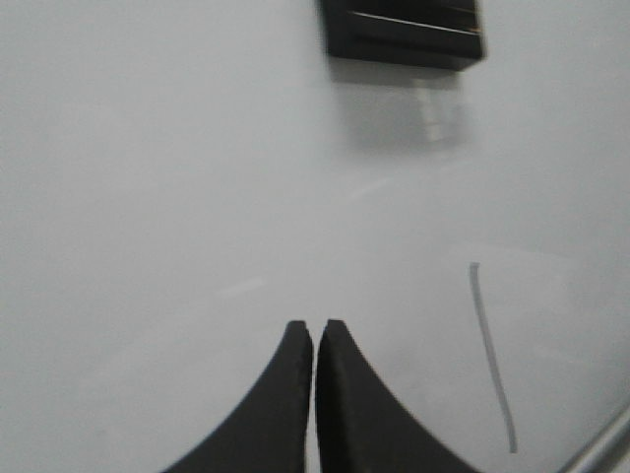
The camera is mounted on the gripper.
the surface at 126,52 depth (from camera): 22.5 cm
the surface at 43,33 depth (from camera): 20.7 cm
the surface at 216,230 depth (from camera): 25.2 cm
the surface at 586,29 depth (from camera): 47.0 cm
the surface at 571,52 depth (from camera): 45.0 cm
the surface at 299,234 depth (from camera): 27.9 cm
